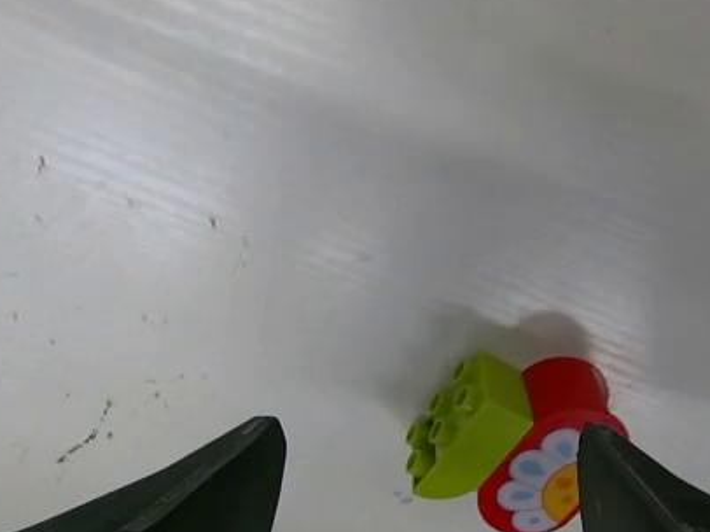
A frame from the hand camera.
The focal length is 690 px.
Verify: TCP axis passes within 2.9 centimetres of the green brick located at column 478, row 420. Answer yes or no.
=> no
